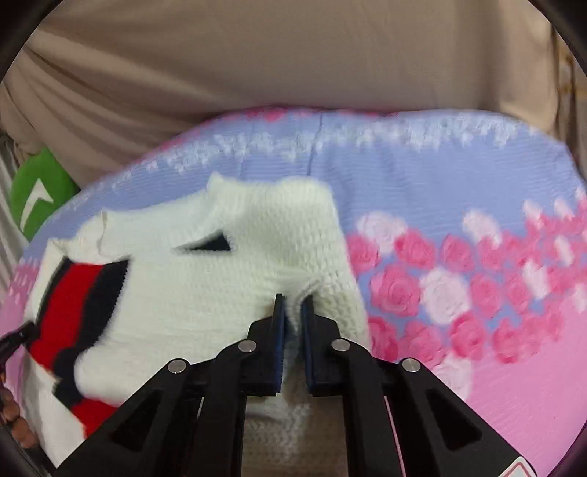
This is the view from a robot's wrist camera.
<question>Can you tell me which is farther away, the spot at pixel x=161, y=348 or the spot at pixel x=204, y=146?
Options: the spot at pixel x=204, y=146 | the spot at pixel x=161, y=348</question>
<answer>the spot at pixel x=204, y=146</answer>
<question>nearer the camera? the spot at pixel x=167, y=379 or the spot at pixel x=218, y=345
Options: the spot at pixel x=218, y=345 | the spot at pixel x=167, y=379</question>
<answer>the spot at pixel x=167, y=379</answer>
<question>Measure the spot at pixel x=218, y=345 to the spot at pixel x=313, y=264, straight line.
Options: 7.0 centimeters | 10.9 centimeters</question>
<answer>7.0 centimeters</answer>
<question>Between the spot at pixel x=167, y=379 and the spot at pixel x=182, y=338, how far is it?
Options: 6.8 centimeters | 14.0 centimeters | 28.8 centimeters | 59.1 centimeters</question>
<answer>6.8 centimeters</answer>
<question>From where this photo was taken, how far away is the spot at pixel x=182, y=338?
Options: 24.8 centimeters | 11.9 centimeters</question>
<answer>11.9 centimeters</answer>
<question>Please determine how far apart the spot at pixel x=204, y=146 and the spot at pixel x=161, y=348 are.
Options: 17.2 centimeters | 26.2 centimeters</question>
<answer>26.2 centimeters</answer>
<question>From the camera, how far is the spot at pixel x=433, y=338?
Options: 10.5 centimeters | 5.3 centimeters | 2.7 centimeters</question>
<answer>10.5 centimeters</answer>
